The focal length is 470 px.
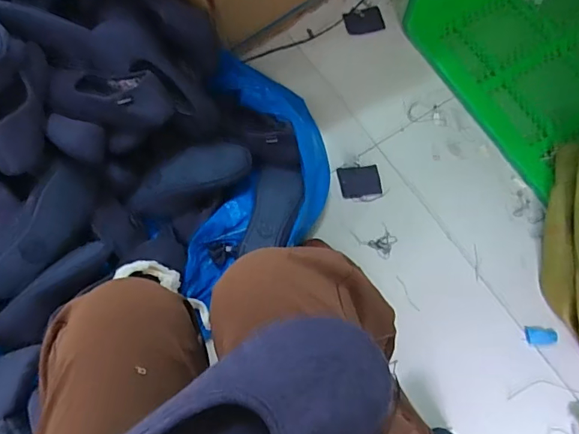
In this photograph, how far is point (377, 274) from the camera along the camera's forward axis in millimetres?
853

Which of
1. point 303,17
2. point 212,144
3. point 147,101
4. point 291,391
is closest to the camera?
point 291,391

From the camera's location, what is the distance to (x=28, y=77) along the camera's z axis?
0.725 m

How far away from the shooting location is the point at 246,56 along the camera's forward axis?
0.975 metres

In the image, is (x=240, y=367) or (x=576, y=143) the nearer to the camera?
(x=240, y=367)

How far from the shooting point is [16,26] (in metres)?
0.768

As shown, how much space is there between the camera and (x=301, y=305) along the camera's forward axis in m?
0.354

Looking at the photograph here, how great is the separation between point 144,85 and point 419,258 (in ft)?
1.836

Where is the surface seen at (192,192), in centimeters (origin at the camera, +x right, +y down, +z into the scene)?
(-17.3, -4.4, 83.5)

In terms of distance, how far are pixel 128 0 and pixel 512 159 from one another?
0.777 m

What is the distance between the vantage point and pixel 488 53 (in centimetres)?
99.4

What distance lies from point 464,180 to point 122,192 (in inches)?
25.16

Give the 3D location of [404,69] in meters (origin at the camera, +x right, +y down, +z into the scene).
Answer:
(0.238, -0.307, 0.987)

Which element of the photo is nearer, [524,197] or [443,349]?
[443,349]

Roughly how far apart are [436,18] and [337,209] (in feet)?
1.509

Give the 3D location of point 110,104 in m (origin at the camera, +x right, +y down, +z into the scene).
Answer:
(-0.287, -0.181, 0.749)

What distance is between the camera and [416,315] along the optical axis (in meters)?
0.829

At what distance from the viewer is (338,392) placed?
0.292 m

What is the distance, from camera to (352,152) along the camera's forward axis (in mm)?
924

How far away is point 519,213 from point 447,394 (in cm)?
36.0

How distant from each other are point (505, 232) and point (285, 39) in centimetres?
60.5

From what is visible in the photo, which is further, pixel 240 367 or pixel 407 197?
pixel 407 197

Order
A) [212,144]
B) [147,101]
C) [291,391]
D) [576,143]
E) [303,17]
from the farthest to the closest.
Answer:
[303,17]
[576,143]
[212,144]
[147,101]
[291,391]
